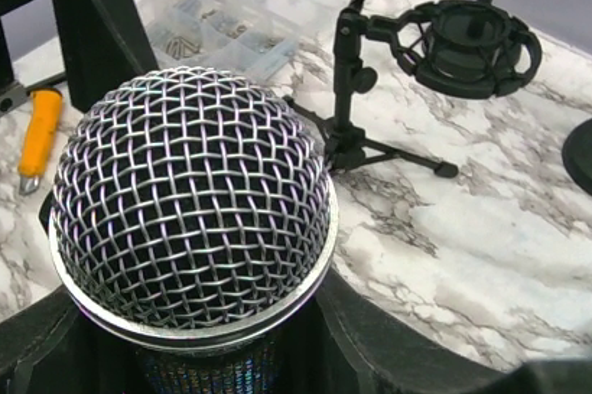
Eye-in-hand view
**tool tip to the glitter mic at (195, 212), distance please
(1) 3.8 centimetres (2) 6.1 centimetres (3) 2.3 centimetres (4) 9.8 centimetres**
(2) 6.1 centimetres

